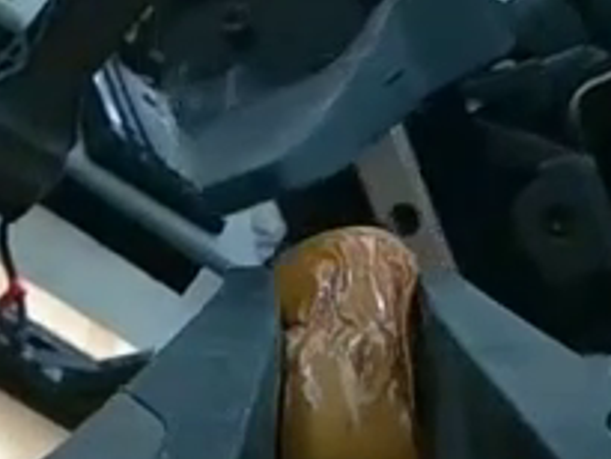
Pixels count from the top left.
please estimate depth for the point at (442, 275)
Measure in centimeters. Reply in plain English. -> The point at (442, 275) appears at a camera distance of 10.8 centimeters.
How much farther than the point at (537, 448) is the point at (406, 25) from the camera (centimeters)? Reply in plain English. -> The point at (406, 25) is farther from the camera than the point at (537, 448) by 7.9 centimeters.
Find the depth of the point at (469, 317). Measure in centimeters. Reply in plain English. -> The camera sees the point at (469, 317) at a depth of 9.5 centimeters.
